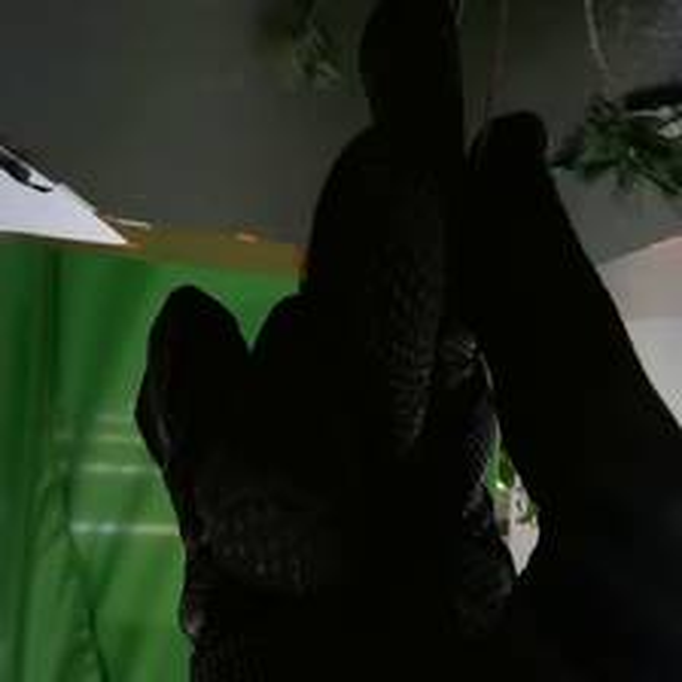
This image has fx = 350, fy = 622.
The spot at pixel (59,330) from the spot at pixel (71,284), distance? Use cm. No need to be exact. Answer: ~9 centimetres
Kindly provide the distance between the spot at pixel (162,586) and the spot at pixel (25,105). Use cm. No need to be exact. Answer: ~125 centimetres
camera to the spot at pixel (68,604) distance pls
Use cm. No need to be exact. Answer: ~112 centimetres
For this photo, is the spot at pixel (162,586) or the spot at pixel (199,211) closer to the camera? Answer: the spot at pixel (199,211)
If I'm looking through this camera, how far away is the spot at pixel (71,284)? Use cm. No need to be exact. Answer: ~115 centimetres
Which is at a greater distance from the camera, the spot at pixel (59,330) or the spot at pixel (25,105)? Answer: the spot at pixel (59,330)
